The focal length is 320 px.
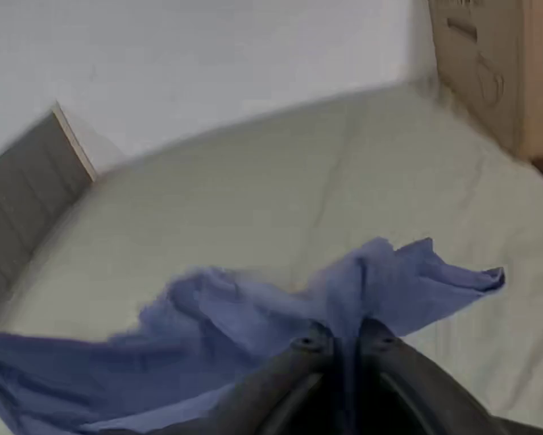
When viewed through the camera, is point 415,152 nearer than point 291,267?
No

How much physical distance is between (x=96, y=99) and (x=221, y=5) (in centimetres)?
66.5

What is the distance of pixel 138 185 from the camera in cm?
105.4

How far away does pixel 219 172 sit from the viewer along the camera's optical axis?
2.915ft

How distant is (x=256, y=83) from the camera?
3.541 ft

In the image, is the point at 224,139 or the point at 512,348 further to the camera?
the point at 224,139

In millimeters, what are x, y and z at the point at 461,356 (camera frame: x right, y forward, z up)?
(207, 302, -165)

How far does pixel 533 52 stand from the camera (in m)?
0.353

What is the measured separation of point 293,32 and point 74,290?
98.3 cm

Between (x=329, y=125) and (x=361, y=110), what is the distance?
116 millimetres

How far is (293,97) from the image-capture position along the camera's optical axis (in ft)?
3.576

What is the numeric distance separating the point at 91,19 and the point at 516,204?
1.450 m

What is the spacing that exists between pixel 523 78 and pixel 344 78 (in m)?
0.694

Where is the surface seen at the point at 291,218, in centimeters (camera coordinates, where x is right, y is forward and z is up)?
(3.8, 60.8, -0.2)

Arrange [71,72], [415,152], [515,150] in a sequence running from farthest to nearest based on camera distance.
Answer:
[71,72]
[415,152]
[515,150]

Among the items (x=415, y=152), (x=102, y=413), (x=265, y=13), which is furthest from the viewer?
(x=265, y=13)

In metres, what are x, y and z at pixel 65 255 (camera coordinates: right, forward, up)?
(-0.635, 0.876, -0.124)

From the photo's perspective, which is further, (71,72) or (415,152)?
(71,72)

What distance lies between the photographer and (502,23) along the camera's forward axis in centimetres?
39.3

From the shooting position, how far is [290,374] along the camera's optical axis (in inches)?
3.23

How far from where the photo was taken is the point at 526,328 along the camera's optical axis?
0.928 ft

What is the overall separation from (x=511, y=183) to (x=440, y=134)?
236 millimetres

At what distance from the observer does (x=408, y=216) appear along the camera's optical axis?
1.637 ft
